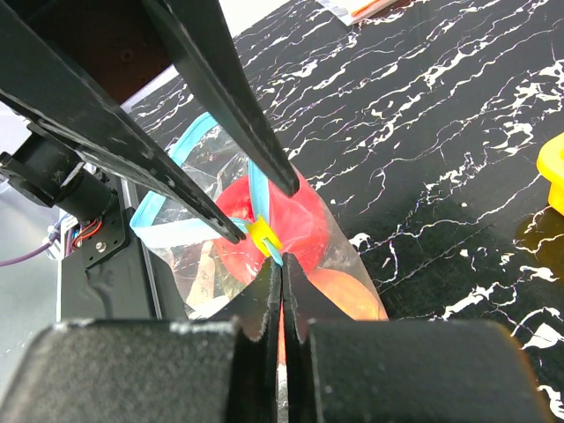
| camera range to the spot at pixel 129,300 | 39.9 centimeters |
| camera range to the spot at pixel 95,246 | 46.5 centimeters |
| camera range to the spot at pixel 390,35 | 48.8 centimeters |
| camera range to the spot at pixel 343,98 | 45.3 centimeters |
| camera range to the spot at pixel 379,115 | 41.2 centimeters |
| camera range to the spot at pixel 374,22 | 52.0 centimeters |
